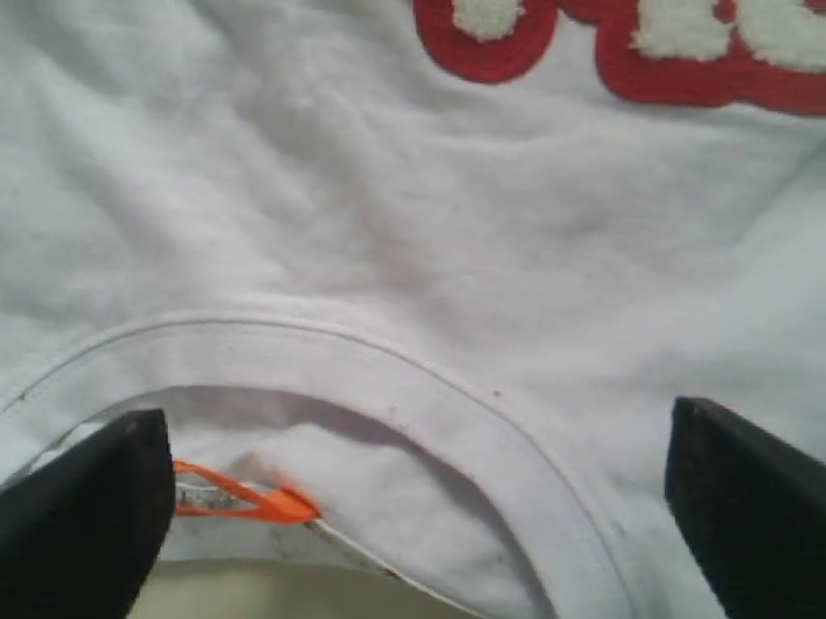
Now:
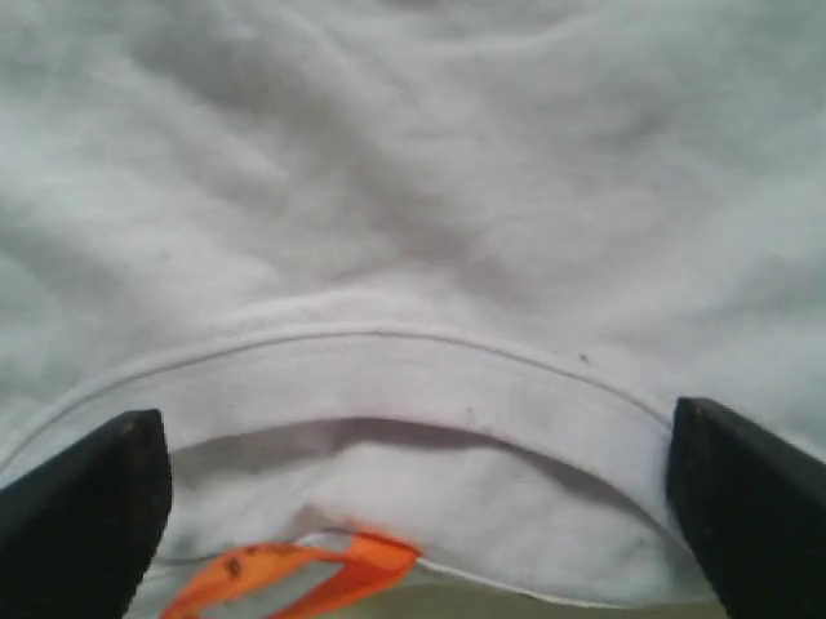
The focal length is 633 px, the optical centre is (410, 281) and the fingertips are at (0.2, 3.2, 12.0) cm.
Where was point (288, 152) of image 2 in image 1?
[317, 190]
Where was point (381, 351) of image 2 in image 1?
[343, 350]
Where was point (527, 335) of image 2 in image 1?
[458, 366]
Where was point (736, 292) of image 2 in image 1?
[634, 370]
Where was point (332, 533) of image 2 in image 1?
[262, 485]
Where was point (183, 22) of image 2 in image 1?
[269, 89]
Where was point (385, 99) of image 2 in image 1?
[392, 167]
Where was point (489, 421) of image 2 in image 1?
[406, 422]
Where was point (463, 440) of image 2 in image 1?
[384, 438]
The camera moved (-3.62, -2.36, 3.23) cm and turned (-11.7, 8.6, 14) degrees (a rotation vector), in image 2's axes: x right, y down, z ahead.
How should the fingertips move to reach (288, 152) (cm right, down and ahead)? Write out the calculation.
Same point in image 1: (317, 190)
Lens distortion: small
With the camera's turn undone = (317, 190) rotated by (11.7, -8.6, -14) degrees = (172, 87)
Parallax in x = 172 − 288 = -116 px
Pixels from centre = 172 − 410 = -238 px
Depth = (focal length × move right − pixels from centre × move ahead) ÷ parallax = (633 × (-3.62) − (-238) × 3.23) ÷ (-116) = (-2291.46 − (-768.74)) ÷ (-116) = -1522.72 ÷ (-116) = 13.1 cm
Right of the camera = (x − centre x) × depth ÷ focal length = (288 − 410) × 13.1 ÷ 633 = -2.5 cm
Down from the camera = (y − centre y) × depth ÷ focal length = (152 − 281) × 13.1 ÷ 633 = -2.7 cm
From the fingertips = (right, down, depth) − fingertips = (-2.5, -2.7, 13.1) − (0.2, 3.2, 12.0) = (-2.7, -5.9, 1.1) cm
Between the fingers? no
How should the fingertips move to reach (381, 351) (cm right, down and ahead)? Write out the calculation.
Same point in image 1: (343, 350)
Lens distortion: small
With the camera's turn undone = (343, 350) rotated by (11.7, -8.6, -14) degrees = (249, 248)
Parallax in x = 249 − 381 = -132 px
Pixels from centre = 249 − 410 = -161 px
Depth = (focal length × move right − pixels from centre × move ahead) ÷ parallax = (633 × (-3.62) − (-161) × 3.23) ÷ (-132) = (-2291.46 − (-520.03)) ÷ (-132) = -1771.43 ÷ (-132) = 13.4 cm
Right of the camera = (x − centre x) × depth ÷ focal length = (381 − 410) × 13.4 ÷ 633 = -0.6 cm
Down from the camera = (y − centre y) × depth ÷ focal length = (351 − 281) × 13.4 ÷ 633 = 1.5 cm
From the fingertips = (right, down, depth) − fingertips = (-0.6, 1.5, 13.4) − (0.2, 3.2, 12.0) = (-0.8, -1.7, 1.4) cm
Between the fingers? no
